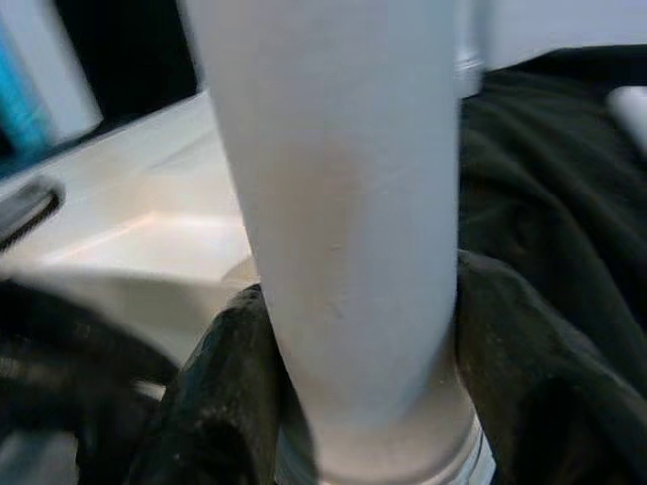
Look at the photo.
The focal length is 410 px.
From the look of it, pixel x=522, y=281 is 74 mm from the camera.
Pixel x=332, y=369 has a depth from the camera of 70 mm.
The range from the camera to pixel x=271, y=459 is 69 mm.
The z-distance from the camera to pixel x=440, y=148 is 61 mm.
The z-distance from the camera to pixel x=291, y=272 is 64 mm.
The real-world distance between pixel x=271, y=459 and pixel x=522, y=281 is approximately 54 mm.
The vector from pixel x=310, y=425 to pixel x=440, y=148 has a length of 56 mm.
